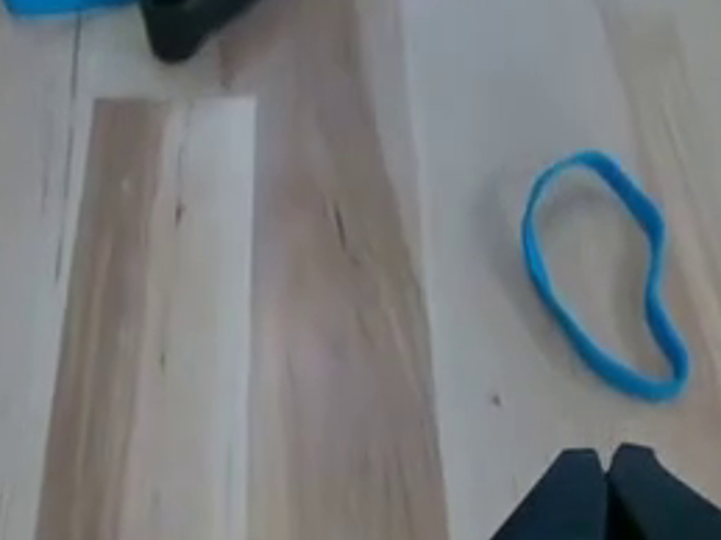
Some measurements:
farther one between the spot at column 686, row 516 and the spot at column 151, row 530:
the spot at column 151, row 530
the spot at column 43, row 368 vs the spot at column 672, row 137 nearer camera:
the spot at column 43, row 368
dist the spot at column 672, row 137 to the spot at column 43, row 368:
18.0 centimeters
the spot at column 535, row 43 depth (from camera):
28.4 centimeters
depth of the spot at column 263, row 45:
28.5 centimeters
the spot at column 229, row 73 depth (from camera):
27.9 centimeters
